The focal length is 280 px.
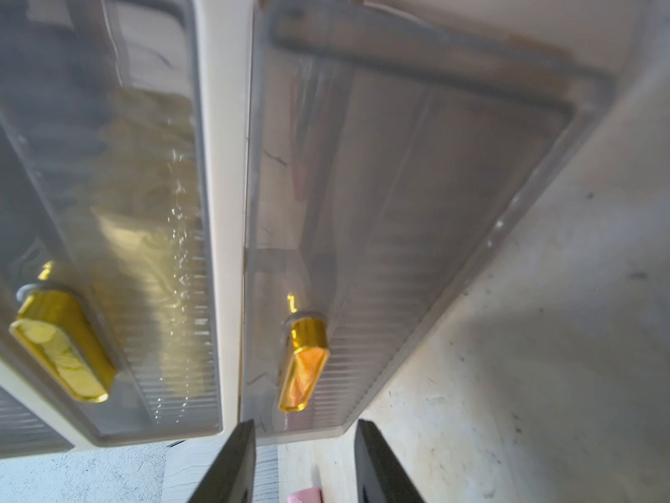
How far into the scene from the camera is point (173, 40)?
0.048 m

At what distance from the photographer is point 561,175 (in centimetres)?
7.3

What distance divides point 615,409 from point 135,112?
10.8 cm

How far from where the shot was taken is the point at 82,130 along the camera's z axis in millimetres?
51

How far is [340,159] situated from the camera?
0.210 feet

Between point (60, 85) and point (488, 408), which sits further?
point (488, 408)

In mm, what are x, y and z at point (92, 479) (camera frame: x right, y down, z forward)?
(-451, 395, 461)

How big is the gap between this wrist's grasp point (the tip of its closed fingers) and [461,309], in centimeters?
6.3

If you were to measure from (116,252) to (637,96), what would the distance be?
11.7cm

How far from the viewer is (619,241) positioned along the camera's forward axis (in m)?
0.061

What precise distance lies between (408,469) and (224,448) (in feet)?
0.276

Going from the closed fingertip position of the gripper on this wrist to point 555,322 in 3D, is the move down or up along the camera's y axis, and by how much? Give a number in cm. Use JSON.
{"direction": "up", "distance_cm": 3.9}

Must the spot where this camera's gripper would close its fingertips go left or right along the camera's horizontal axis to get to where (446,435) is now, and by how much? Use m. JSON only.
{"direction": "right", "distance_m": 0.048}

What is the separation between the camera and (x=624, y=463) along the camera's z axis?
5.8 cm

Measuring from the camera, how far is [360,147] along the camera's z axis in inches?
2.50

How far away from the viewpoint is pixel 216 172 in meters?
0.060

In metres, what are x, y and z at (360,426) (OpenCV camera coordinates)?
(0.008, 0.051, 0.087)

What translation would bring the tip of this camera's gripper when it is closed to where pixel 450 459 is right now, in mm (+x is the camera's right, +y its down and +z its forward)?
(48, 12, 6)

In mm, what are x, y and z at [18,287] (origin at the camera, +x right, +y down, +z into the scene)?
(-81, 8, 63)

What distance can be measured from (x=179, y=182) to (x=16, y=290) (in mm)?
53

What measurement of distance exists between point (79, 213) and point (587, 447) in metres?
0.120

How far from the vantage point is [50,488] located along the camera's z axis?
0.431 m

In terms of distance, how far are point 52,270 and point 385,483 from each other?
94 mm

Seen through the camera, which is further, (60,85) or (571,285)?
(571,285)
